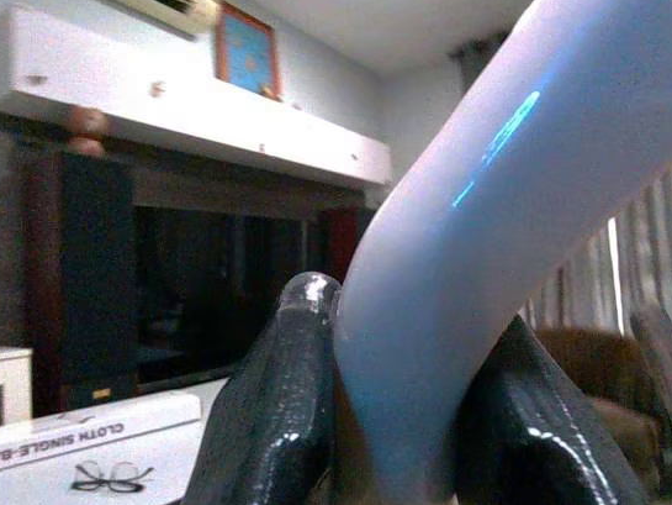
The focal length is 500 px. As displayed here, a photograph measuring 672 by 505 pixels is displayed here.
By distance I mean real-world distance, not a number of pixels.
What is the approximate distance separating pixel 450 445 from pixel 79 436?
112.0 centimetres

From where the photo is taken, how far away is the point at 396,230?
0.069 meters

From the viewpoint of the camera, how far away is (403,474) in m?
0.068

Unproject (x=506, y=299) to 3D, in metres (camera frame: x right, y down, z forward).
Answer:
(0.022, 0.006, 0.065)

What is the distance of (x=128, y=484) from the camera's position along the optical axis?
83.0 cm

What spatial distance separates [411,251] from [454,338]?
0.49 inches

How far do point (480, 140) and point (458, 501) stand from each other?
1.99 inches

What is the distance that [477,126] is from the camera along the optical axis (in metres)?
0.065

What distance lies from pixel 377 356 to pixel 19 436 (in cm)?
110.4

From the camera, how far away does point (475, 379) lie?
68 mm

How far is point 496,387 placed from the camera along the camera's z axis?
6.4 cm

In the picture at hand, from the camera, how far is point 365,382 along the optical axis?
0.065 m

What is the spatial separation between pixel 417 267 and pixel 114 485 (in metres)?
0.930

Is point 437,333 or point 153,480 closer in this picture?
point 437,333

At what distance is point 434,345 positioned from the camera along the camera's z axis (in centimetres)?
6.3

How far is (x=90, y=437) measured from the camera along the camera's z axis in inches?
39.49

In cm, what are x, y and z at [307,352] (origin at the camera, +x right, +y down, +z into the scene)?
(-0.4, 1.3, 6.7)

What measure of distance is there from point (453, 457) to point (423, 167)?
0.041 meters

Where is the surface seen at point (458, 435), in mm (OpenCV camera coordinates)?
(16, 24, 67)

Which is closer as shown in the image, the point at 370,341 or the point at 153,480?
the point at 370,341
